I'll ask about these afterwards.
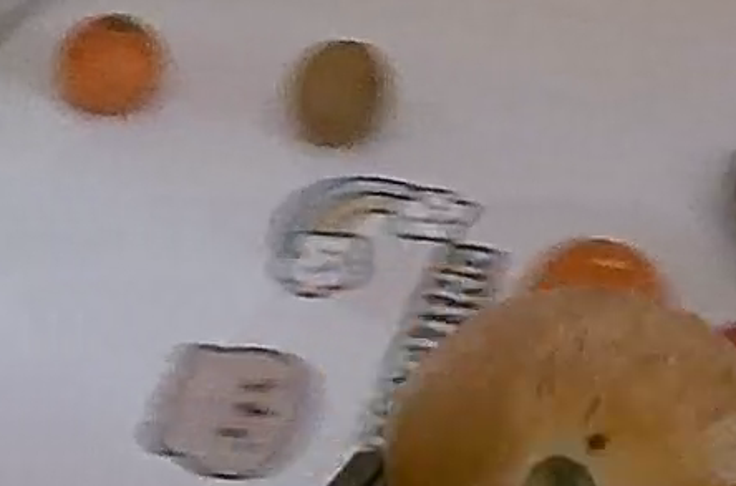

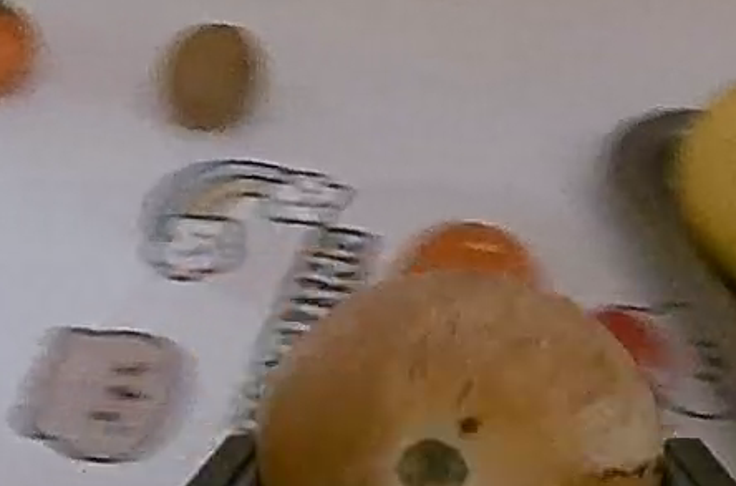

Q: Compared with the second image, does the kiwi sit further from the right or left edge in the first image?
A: left
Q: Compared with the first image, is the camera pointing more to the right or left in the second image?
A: right
